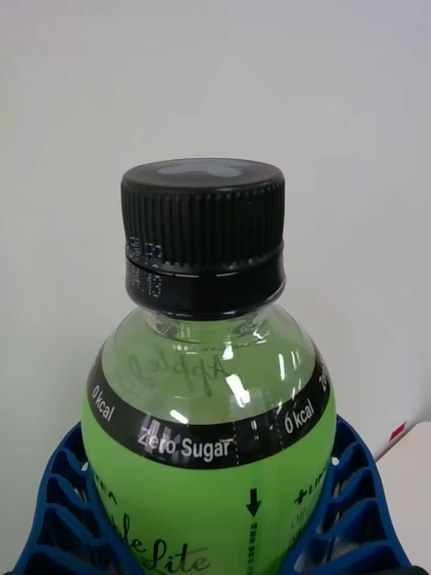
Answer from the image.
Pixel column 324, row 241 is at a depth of 0.330 m.
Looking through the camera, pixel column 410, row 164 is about 0.362 m away.
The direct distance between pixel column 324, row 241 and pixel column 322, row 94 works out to 0.122 m.
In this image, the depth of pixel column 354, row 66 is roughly 0.286 m.
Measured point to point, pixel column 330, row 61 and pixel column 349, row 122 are 0.051 m apart.
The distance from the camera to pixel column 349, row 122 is 0.300 m.
